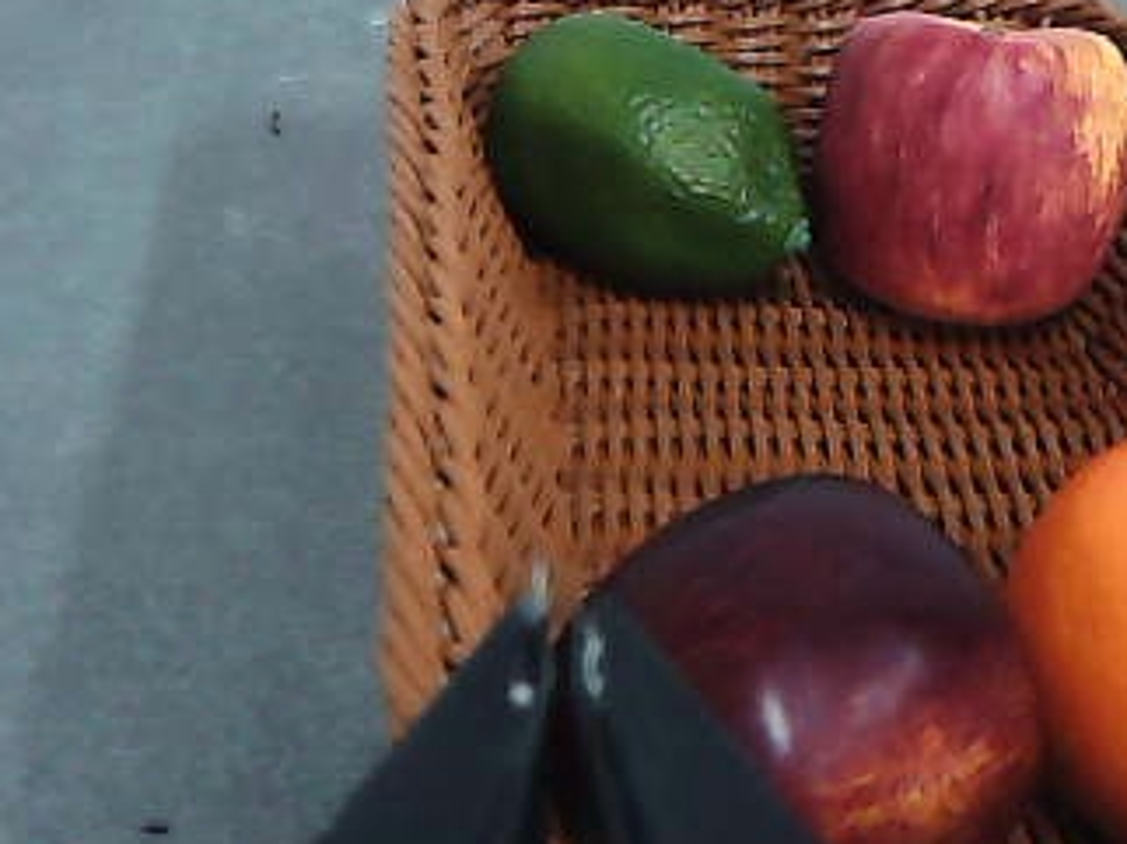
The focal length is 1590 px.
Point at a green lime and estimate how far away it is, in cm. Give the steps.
Location: (645, 162)
Edge pixels: (498, 87), (808, 242)
Apparent size = √((808 - 498)² + (242 - 87)²) = 347 px
Real size ≈ 8.1 cm
Distance = focal length · real size / apparent size = 1590 · 8.1 / 347 = 37.1 cm
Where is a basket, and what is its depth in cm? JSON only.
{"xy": [568, 411], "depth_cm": 34.0}
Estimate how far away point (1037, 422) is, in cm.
35.1
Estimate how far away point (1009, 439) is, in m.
0.345
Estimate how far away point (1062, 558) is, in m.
0.238
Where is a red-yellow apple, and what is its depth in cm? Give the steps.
Location: (978, 145)
Edge pixels: (958, 321), (988, 29)
Apparent size = √((988 - 958)² + (321 - 29)²) = 294 px
Real size ≈ 6.4 cm
Distance = focal length · real size / apparent size = 1590 · 6.4 / 294 = 34.6 cm
